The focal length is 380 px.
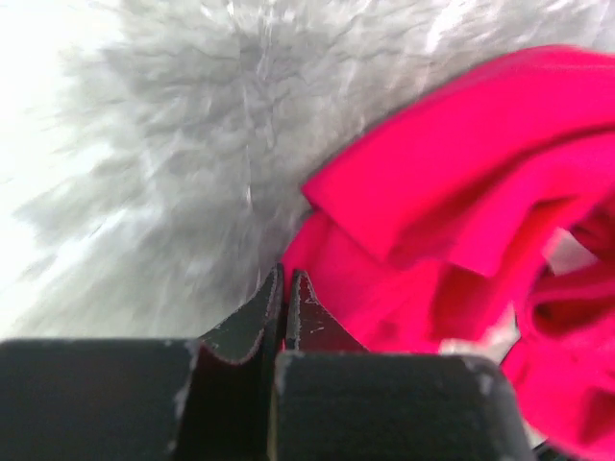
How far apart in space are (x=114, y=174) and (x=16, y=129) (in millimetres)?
29

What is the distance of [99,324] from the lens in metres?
0.142

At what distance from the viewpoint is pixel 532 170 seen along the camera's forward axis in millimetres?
137

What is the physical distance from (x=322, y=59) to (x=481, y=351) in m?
0.226

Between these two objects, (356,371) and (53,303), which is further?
(53,303)

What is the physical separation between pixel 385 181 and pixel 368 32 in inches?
2.45

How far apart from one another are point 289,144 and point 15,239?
0.330ft

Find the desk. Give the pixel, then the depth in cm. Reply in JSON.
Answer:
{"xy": [163, 163], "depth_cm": 13.3}

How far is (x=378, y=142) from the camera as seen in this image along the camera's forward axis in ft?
0.474

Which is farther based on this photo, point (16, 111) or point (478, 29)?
point (478, 29)

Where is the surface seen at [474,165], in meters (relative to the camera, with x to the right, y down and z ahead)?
(0.063, -0.025, 0.140)

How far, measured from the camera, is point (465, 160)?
0.461ft

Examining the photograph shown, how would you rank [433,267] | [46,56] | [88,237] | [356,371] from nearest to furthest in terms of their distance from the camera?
[356,371] → [46,56] → [88,237] → [433,267]

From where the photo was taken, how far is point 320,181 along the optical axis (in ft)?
0.490

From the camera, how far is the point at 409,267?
0.470 ft

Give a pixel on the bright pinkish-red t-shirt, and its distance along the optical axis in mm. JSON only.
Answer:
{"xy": [432, 211], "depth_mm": 144}

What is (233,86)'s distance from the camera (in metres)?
0.135

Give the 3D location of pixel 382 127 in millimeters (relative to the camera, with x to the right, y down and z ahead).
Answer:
(30, -41, 147)

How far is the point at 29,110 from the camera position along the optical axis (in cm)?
11.2
